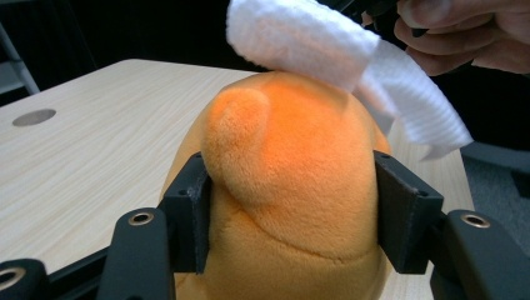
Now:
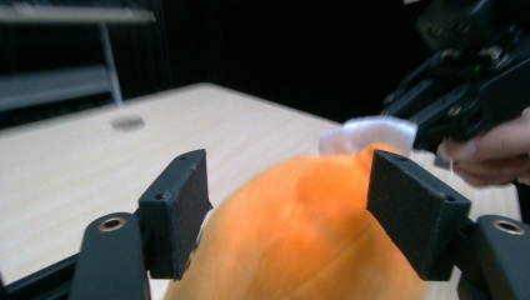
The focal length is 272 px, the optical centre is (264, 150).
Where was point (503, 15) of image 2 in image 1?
out of view
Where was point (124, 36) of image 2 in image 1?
[22, 19]
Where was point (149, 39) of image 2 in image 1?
[57, 19]
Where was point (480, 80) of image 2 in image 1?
out of view
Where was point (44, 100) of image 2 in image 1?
out of view
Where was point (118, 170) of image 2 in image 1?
[24, 173]
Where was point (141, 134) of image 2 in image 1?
[52, 125]
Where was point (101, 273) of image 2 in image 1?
on the gripper
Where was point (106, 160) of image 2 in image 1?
[7, 165]
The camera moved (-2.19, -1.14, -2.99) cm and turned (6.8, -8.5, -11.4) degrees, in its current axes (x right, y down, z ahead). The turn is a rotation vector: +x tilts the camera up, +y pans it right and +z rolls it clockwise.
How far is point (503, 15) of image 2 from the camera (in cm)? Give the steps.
Same point in image 1: out of view, so can't triangulate
Estimated depth ≈ 15.8 cm
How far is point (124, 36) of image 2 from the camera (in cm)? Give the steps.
Same point in image 1: (22, 19)
Lens distortion: small
With the camera's turn undone = (22, 19) rotated by (-6.8, 8.5, 11.4) degrees = (118, 33)
Disparity in x = 118 - 124 = -6 px, too small to triangulate
Estimated depth ≈ 191.5 cm
